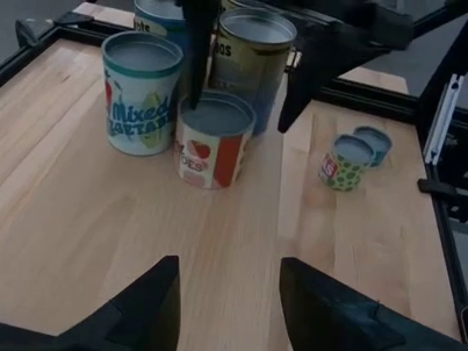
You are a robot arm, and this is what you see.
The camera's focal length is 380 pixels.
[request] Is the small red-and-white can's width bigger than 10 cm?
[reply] no
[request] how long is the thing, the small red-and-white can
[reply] 8.3 cm
